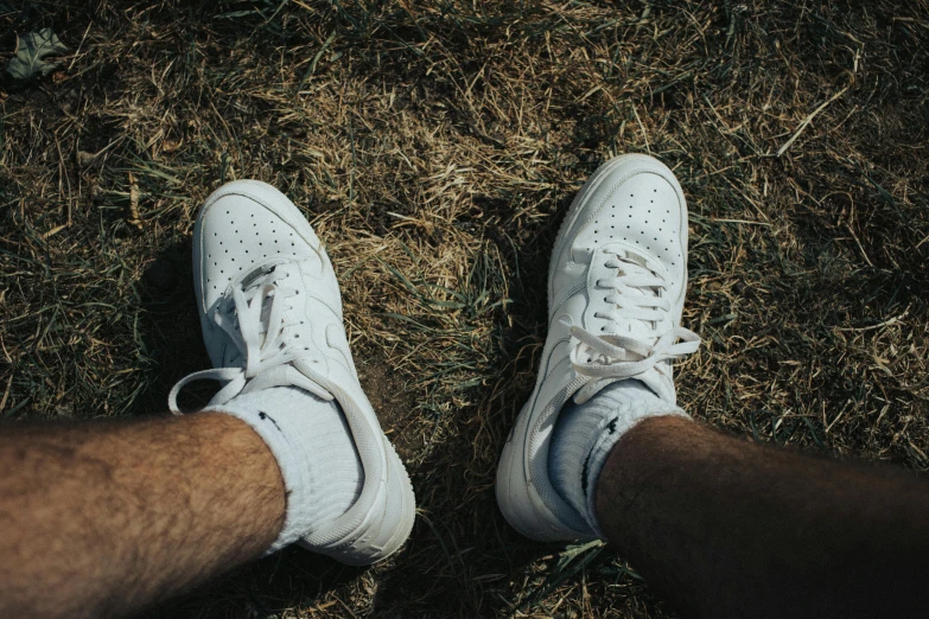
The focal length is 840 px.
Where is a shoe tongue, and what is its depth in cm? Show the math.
Position in the image: (630, 324)
Endpoints: (627, 250), (634, 337)
Size in the image = sqrt((634 - 627)**2 + (337 - 250)**2) = 87 px
True size ~ 6.6 cm
Depth = focal length * true size / size in the image = 840 * 6.6 / 87 = 63.7 cm
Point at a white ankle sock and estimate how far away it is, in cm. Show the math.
Position in the image: (304, 454)
Endpoints: (274, 387), (333, 517)
Size in the image = sqrt((333 - 274)**2 + (517 - 387)**2) = 143 px
True size ~ 9.1 cm
Depth = focal length * true size / size in the image = 840 * 9.1 / 143 = 53.5 cm
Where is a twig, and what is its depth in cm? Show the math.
Position in the image: (808, 121)
Endpoints: (777, 155), (845, 87)
Size in the image = sqrt((845 - 777)**2 + (155 - 87)**2) = 96 px
True size ~ 7.8 cm
Depth = focal length * true size / size in the image = 840 * 7.8 / 96 = 68.2 cm
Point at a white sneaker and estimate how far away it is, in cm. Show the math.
Position in the image: (599, 325)
Endpoints: (528, 535), (656, 161)
Size in the image = sqrt((656 - 528)**2 + (535 - 161)**2) = 395 px
True size ~ 29.9 cm
Depth = focal length * true size / size in the image = 840 * 29.9 / 395 = 63.6 cm
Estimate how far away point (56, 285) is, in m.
0.65
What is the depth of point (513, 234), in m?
0.67
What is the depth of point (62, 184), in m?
0.66
